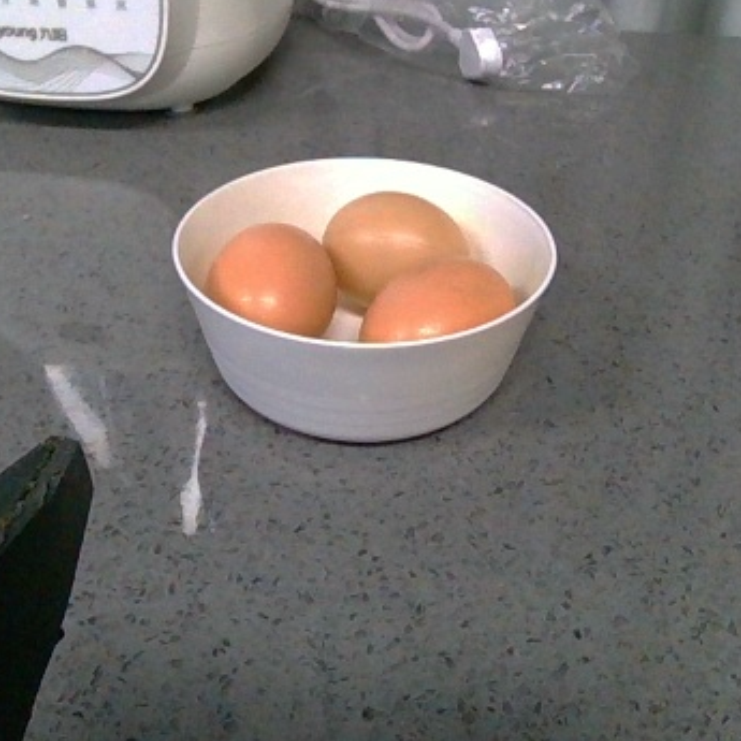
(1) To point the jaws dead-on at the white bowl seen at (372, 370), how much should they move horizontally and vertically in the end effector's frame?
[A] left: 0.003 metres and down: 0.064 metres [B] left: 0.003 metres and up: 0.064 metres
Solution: A
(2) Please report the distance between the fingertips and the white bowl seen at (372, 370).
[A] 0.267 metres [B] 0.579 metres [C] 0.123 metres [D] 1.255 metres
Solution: C
